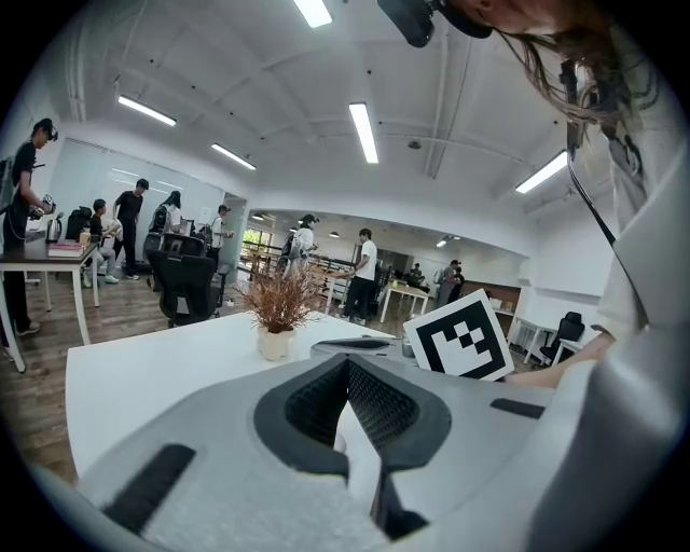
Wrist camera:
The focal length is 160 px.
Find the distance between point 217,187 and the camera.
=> Somewhere near 3365 mm.
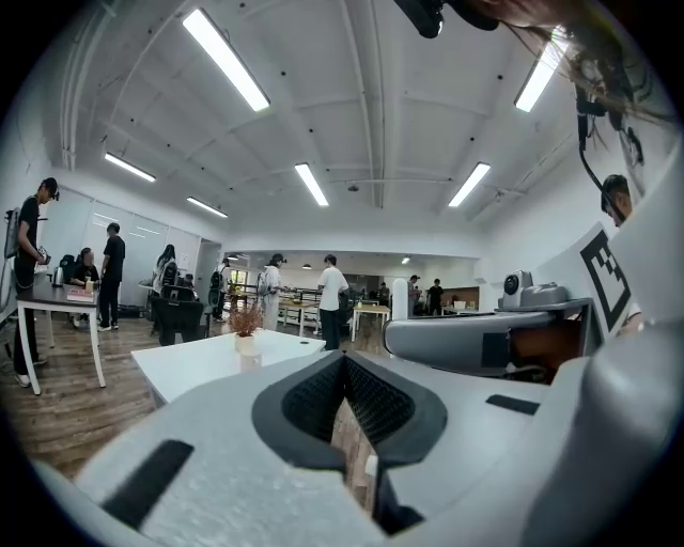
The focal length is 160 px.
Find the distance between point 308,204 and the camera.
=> Somewhere near 4381 mm.
